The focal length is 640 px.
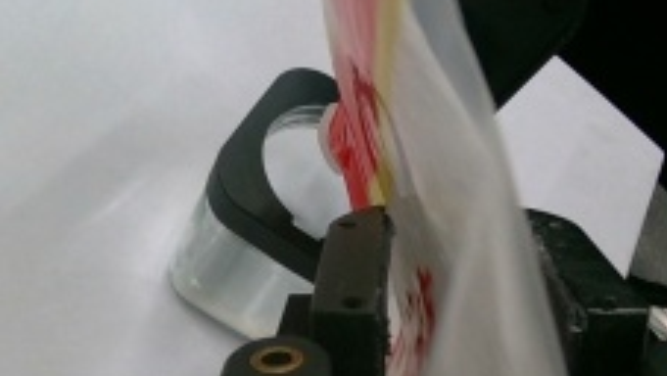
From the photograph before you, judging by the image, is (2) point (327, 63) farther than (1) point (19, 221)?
Yes

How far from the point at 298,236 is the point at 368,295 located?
0.395 ft

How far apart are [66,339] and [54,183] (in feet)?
0.22

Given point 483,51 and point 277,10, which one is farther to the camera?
point 277,10

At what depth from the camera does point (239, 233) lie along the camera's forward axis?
0.680ft

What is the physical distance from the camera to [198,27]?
0.34 meters

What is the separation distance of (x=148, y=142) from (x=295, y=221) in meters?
0.12

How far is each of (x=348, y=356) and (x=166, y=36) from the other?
0.28m

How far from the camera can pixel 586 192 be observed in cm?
40.3

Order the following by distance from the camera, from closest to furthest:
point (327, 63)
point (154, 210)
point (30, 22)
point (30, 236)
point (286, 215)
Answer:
point (286, 215), point (30, 236), point (154, 210), point (30, 22), point (327, 63)

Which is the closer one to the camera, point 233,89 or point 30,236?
point 30,236

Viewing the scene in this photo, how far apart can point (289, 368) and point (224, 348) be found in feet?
0.64

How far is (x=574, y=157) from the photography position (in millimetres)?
416

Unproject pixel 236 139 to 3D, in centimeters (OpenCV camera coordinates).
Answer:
(-3.1, -1.5, 21.4)

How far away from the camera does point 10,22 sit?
0.30m

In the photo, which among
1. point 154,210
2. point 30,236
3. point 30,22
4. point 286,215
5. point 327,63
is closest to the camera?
point 286,215

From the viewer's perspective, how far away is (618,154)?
43.9 cm

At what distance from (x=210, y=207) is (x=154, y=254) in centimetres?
6.6

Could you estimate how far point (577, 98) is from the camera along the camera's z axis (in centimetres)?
45.2

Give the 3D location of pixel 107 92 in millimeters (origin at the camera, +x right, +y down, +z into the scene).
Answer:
(-101, -42, 301)

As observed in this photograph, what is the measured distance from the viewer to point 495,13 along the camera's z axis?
0.692 feet

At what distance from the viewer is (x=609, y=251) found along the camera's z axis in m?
0.38

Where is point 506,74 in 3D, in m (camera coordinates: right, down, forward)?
(0.061, -0.039, 0.223)
